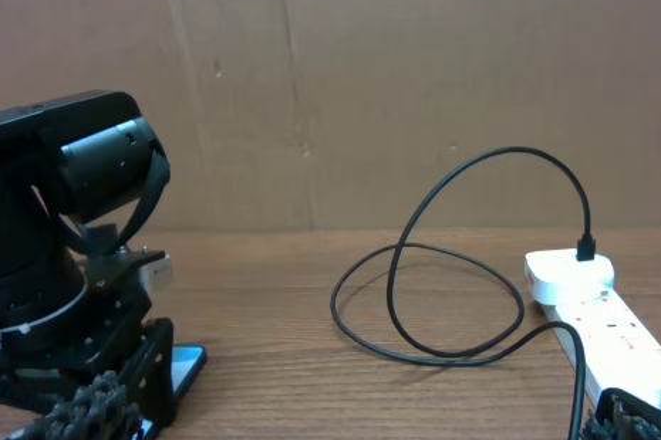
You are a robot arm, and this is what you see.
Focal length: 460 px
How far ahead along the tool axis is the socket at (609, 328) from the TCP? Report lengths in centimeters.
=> 23.2
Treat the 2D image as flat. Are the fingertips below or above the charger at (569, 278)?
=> below
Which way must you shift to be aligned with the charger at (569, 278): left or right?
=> right
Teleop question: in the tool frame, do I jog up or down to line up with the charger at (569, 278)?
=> down
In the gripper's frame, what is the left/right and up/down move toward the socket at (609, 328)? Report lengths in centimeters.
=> 18.7 right, 14.4 down
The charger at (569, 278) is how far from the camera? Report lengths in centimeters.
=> 39.0
